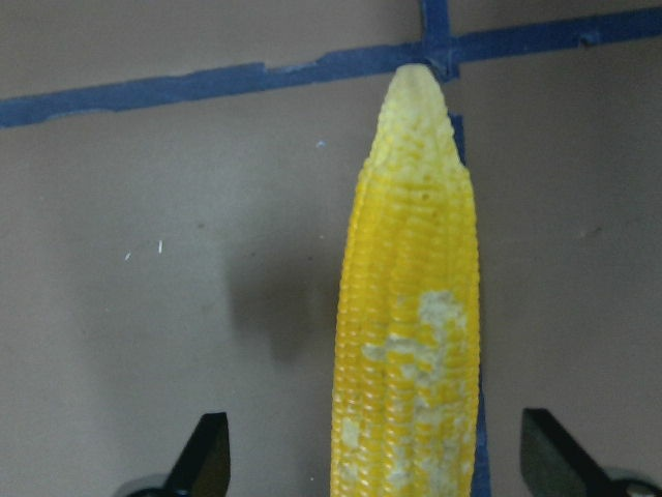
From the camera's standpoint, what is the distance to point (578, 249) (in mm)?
182

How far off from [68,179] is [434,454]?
0.158 metres

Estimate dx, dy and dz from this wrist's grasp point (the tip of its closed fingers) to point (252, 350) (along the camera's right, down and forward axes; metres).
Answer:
(-0.045, -0.018, 0.030)

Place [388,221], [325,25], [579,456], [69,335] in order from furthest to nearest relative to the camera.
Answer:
[69,335] > [325,25] > [388,221] > [579,456]

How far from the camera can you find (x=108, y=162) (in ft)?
0.570

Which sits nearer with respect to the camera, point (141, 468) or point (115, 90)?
point (115, 90)

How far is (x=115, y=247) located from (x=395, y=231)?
109 millimetres

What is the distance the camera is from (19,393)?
19.4 centimetres

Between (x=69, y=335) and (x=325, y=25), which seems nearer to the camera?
(x=325, y=25)

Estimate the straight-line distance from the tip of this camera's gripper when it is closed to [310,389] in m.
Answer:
0.040

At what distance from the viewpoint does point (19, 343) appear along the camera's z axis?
189 mm

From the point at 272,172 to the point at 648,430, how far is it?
18.6 cm

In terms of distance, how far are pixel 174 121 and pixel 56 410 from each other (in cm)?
12.8

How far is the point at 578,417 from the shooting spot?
0.648 ft

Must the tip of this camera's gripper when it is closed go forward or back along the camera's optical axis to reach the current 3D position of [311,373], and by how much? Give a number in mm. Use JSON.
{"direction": "forward", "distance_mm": 32}

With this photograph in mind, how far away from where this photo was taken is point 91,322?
7.39 inches

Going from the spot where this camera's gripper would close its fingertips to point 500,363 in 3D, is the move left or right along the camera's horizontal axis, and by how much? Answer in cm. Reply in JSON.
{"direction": "right", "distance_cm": 5.4}

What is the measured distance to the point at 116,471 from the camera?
0.664ft

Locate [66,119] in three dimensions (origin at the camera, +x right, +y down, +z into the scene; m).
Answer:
(-0.095, -0.047, 0.171)

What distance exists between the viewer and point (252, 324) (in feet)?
0.617

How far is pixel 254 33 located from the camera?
0.165m

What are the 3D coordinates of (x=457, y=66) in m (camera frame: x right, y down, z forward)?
(0.043, -0.064, 0.167)

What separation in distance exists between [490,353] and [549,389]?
0.030 meters

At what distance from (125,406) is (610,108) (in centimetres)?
21.8

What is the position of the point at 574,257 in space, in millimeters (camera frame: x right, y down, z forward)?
(91, 3, 182)

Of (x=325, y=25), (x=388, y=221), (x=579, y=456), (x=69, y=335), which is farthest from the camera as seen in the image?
(x=69, y=335)

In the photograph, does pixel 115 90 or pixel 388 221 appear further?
pixel 115 90
